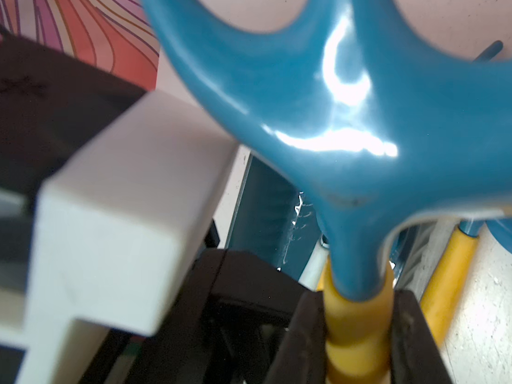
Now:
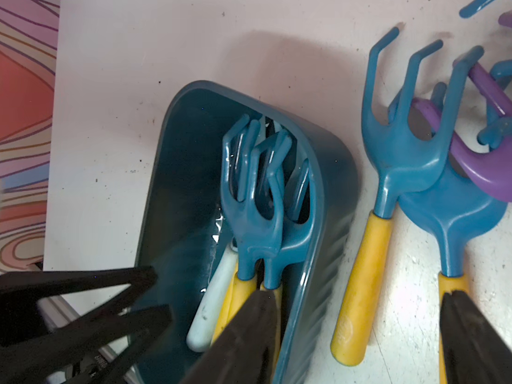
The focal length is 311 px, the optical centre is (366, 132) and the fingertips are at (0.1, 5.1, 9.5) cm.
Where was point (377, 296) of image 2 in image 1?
[453, 309]
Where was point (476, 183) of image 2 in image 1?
out of view
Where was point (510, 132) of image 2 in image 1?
out of view
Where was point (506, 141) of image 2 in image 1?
out of view
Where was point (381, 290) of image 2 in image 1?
[457, 304]
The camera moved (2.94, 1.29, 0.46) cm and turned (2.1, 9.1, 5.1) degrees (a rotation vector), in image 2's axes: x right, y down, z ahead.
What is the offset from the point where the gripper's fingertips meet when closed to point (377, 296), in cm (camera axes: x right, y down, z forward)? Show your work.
Same point in image 1: (453, 309)
Lens distortion: small
Without the rotation = (453, 309) rotated by (-2.1, -9.1, -5.1) degrees = (418, 312)
Parallax in x = 418 - 377 = 41 px
Pixels from centre = 418 - 366 = 52 px
Depth = (focal length * move right - pixels from centre * move ahead) / parallax = (311 * 2.94 - 52 * 0.46) / 41 = (914.34 - 23.92) / 41 = 890.42 / 41 = 21.7 cm
Right of the camera: about 0.8 cm
Down from the camera: about 10.7 cm
Offset = (right, down, depth) - fingertips = (0.8, 10.7, 21.7) - (0.1, 5.1, 9.5) = (0.7, 5.6, 12.2) cm
Is that point where the fingertips would close? no
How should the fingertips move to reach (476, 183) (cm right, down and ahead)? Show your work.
Same point in image 1: out of view, so can't triangulate
Depth: about 17.0 cm
Right of the camera: about 6.0 cm
Down from the camera: about 2.6 cm
Offset = (right, down, depth) - fingertips = (6.0, 2.6, 17.0) - (0.1, 5.1, 9.5) = (5.9, -2.5, 7.5) cm
Is that point where the fingertips would close? no
